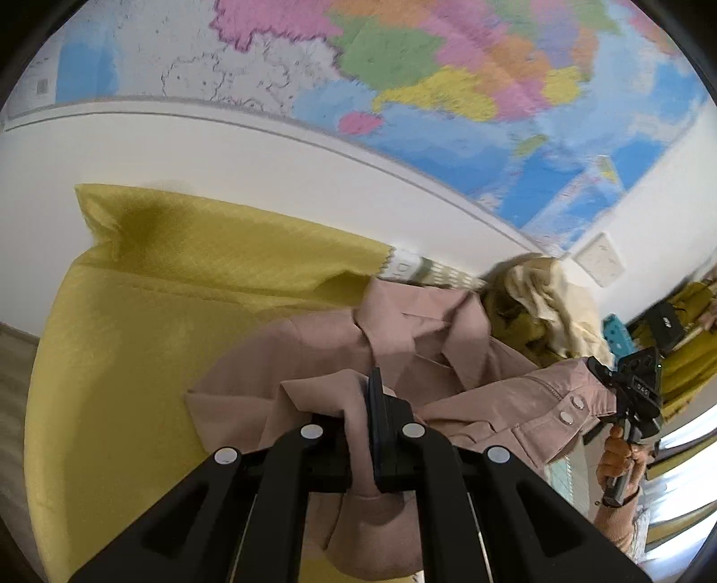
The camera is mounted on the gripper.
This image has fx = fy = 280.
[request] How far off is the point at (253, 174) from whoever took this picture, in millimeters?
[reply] 228 millimeters
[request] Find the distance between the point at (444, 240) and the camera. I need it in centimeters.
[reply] 35.7 centimeters
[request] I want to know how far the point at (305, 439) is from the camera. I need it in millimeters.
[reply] 76 millimeters
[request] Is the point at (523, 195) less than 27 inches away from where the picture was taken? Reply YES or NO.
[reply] YES
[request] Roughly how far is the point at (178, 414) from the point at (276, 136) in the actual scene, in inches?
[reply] 9.6 inches
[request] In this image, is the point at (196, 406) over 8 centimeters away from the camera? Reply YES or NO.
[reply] YES
